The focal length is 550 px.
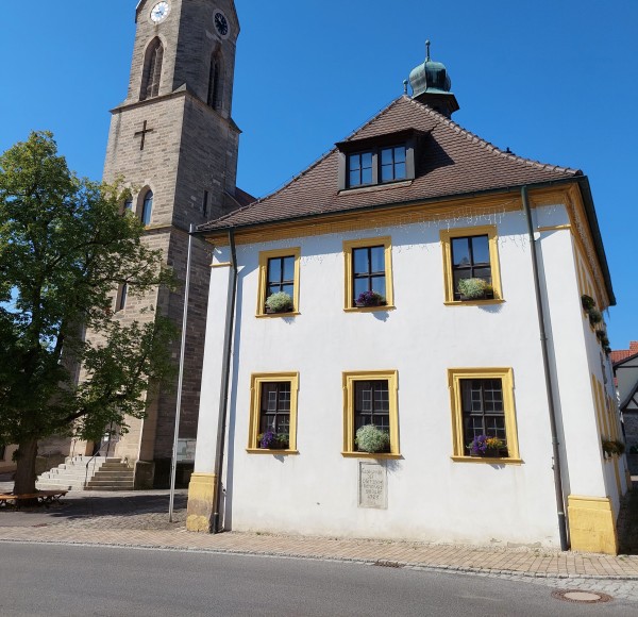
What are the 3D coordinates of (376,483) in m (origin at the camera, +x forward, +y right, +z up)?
(11.16, 1.18, -3.56)

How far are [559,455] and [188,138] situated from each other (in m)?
22.3

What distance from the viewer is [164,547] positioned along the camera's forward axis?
10.3 metres

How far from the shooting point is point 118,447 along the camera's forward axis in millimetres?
22125

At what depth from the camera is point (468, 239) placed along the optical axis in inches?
467

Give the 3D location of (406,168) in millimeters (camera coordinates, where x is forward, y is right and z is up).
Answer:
(13070, 2092, 3334)

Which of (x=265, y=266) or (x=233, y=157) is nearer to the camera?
(x=265, y=266)

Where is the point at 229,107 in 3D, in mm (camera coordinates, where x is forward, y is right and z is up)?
(29750, -4876, 10878)

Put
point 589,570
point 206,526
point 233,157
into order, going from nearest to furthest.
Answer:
point 589,570 < point 206,526 < point 233,157

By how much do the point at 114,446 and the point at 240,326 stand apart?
12576 mm

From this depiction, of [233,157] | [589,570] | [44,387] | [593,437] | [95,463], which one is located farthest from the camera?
[233,157]

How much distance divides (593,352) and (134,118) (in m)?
23.8

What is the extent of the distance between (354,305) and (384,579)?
6020mm

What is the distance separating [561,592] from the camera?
7148 mm

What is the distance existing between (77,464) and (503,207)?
62.8 ft

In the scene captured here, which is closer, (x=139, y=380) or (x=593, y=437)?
(x=593, y=437)

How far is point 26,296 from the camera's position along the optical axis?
1616cm

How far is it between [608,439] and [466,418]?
4.37m

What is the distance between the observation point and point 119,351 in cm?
1730

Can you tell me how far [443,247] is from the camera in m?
11.9

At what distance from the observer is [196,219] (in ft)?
84.7

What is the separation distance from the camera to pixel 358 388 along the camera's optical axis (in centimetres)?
1192

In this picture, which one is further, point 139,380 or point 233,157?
point 233,157
